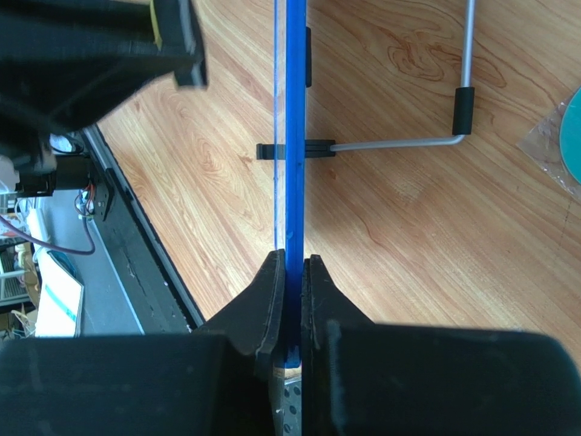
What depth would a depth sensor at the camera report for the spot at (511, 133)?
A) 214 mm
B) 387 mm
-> A
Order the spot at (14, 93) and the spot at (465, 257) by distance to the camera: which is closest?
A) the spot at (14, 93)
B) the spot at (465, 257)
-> A
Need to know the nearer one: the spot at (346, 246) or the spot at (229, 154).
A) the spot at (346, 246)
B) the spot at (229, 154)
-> A
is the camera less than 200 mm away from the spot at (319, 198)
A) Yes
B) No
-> B
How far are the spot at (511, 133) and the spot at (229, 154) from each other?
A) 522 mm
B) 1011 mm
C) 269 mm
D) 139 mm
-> C
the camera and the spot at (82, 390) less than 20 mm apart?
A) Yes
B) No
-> B
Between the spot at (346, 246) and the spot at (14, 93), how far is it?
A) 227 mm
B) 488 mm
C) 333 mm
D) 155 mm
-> A
